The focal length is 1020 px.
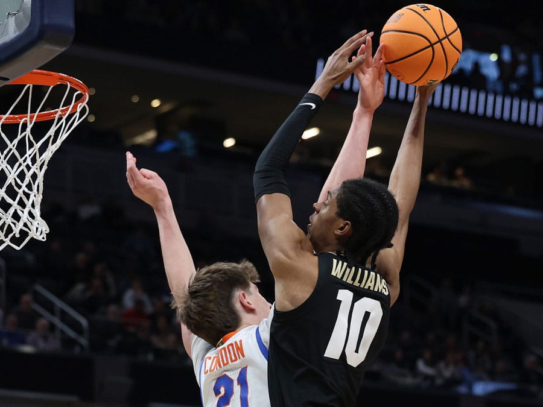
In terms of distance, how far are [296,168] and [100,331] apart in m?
7.94

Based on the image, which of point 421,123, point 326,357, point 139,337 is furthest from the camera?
point 139,337

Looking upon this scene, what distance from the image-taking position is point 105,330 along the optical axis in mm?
10137

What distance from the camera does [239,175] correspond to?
1715 cm

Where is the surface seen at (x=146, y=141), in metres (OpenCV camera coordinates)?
(-2.39, -1.19, 19.53)

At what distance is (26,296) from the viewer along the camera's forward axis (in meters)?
10.2

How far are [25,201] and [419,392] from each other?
7.94 m

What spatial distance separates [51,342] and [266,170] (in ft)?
25.4

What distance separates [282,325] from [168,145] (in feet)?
48.2

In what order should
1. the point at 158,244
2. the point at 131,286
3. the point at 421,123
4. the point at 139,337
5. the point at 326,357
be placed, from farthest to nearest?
the point at 158,244
the point at 131,286
the point at 139,337
the point at 421,123
the point at 326,357

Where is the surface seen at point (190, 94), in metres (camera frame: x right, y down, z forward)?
(-1.46, -1.97, 18.54)

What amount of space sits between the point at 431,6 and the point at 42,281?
348 inches

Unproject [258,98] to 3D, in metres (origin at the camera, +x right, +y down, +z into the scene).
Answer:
(-0.23, -1.90, 18.49)

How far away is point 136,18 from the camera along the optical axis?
15.8 metres

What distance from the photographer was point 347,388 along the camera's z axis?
8.63 ft

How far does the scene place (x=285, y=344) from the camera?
260 cm

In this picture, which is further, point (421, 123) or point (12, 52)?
point (421, 123)

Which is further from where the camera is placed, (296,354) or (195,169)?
(195,169)

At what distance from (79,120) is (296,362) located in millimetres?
1764

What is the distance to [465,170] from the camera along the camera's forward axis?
856 inches

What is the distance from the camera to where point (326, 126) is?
19866 millimetres

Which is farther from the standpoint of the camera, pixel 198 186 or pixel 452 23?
pixel 198 186

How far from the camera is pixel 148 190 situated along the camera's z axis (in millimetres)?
3335
